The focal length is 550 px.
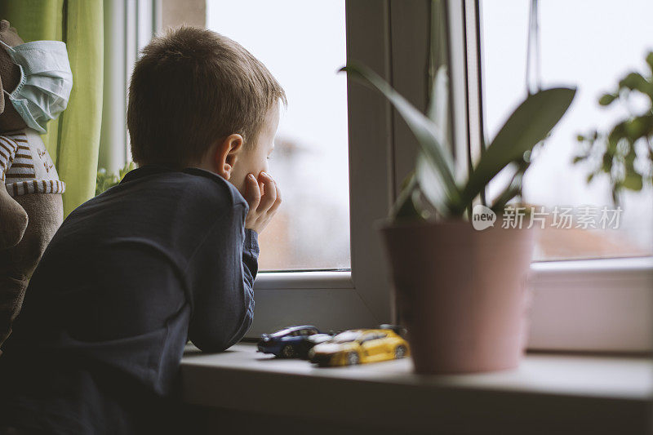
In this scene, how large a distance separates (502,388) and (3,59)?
39.8 inches

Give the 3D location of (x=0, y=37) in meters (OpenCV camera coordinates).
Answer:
(-0.60, -0.33, 1.01)

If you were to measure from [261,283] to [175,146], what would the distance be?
0.93 ft

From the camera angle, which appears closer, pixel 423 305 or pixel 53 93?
pixel 423 305

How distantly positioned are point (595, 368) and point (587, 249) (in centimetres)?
21

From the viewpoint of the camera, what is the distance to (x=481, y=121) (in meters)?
0.80

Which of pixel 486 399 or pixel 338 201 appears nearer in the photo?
pixel 486 399

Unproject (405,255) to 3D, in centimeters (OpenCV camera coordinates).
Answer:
(7, 4, 51)

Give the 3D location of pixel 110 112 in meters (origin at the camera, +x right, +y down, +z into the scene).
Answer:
(-0.49, -0.24, 1.24)

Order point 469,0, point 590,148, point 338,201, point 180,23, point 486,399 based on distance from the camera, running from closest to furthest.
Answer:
point 486,399 → point 590,148 → point 469,0 → point 338,201 → point 180,23

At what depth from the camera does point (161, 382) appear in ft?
2.20

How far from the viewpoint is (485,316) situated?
1.63 ft

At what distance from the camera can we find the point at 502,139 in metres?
0.51

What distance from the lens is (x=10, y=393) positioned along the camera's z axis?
624 mm

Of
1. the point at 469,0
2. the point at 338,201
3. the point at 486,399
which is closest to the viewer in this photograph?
the point at 486,399

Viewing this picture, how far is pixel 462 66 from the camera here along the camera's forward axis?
2.61 feet

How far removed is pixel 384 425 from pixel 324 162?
1.86 ft

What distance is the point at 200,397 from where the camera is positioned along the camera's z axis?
68 centimetres

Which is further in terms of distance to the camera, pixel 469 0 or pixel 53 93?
pixel 53 93

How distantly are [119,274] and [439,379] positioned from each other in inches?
15.7

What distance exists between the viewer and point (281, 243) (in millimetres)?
1060

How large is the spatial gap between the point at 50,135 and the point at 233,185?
54cm

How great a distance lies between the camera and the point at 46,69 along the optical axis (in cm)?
102
